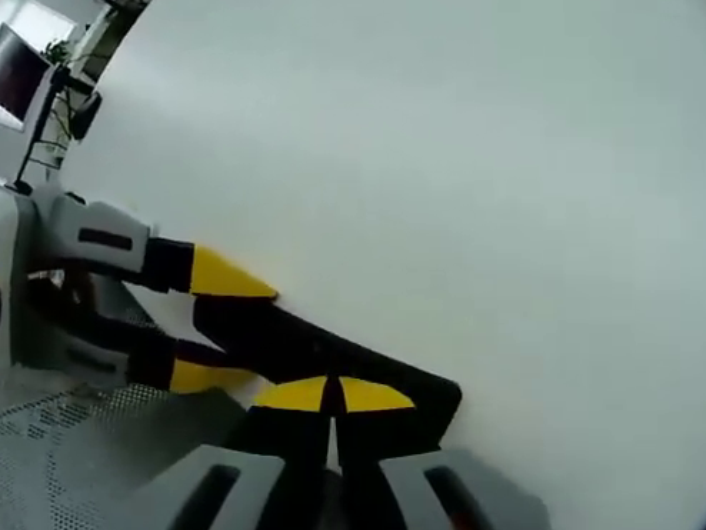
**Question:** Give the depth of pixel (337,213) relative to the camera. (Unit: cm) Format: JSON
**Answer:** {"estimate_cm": 15.4}

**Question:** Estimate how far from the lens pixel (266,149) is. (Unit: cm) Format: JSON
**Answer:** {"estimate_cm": 17.6}

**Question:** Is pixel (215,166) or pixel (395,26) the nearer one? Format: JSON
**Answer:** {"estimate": "pixel (395,26)"}

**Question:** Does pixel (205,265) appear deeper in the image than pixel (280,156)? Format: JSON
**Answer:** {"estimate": false}

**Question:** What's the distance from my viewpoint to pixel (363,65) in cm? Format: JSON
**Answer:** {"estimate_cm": 15.8}

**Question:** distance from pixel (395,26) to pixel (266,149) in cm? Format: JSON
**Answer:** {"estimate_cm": 12.2}

